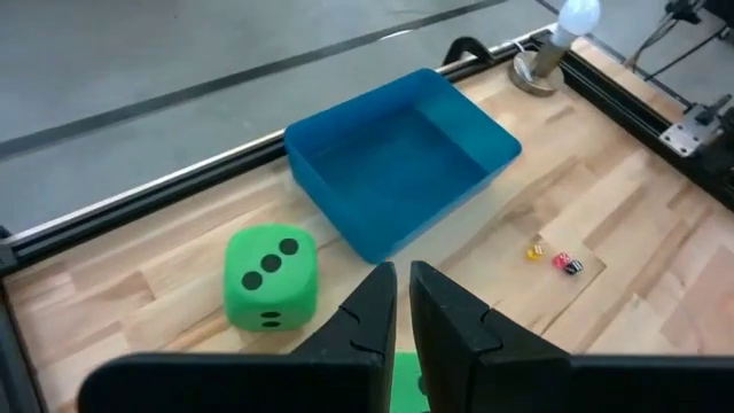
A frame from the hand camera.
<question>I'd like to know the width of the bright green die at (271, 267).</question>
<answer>Around 77 millimeters.</answer>
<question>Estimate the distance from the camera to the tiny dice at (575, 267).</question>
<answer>Around 461 millimeters.</answer>
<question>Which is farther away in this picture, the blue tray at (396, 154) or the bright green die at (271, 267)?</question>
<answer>The blue tray.</answer>
